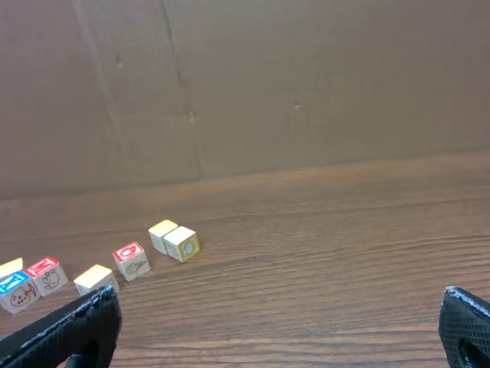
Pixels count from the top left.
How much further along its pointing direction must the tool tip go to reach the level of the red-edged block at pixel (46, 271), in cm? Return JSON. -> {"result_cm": 23.5}
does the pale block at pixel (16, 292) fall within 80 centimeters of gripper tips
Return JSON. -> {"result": true}
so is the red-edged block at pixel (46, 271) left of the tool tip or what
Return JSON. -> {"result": true}
